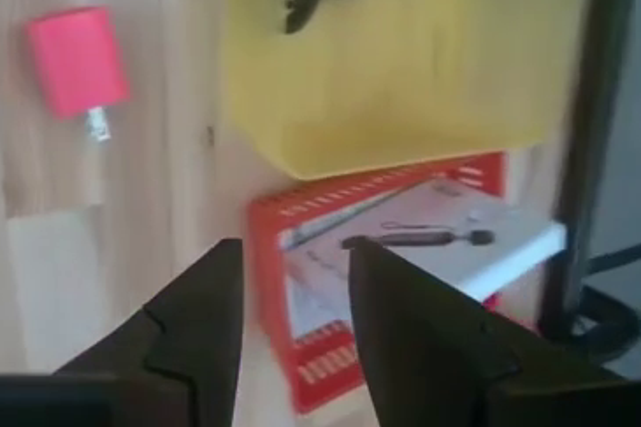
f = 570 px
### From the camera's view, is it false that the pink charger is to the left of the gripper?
no

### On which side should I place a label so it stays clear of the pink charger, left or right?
right

